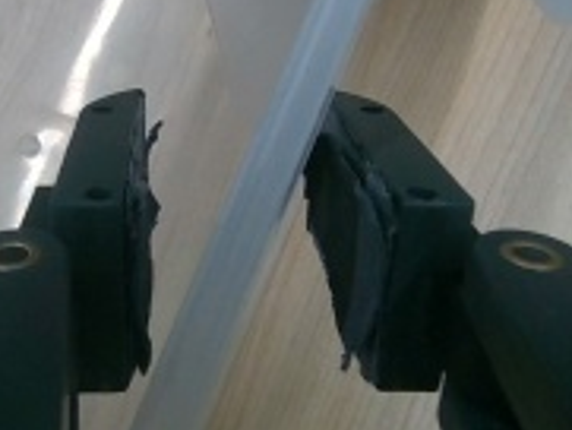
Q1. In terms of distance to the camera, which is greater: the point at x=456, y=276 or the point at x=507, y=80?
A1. The point at x=507, y=80.

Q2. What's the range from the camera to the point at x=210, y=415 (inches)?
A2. ~6.2 in.

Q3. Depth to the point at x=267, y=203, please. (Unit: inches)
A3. ~3.2 in.

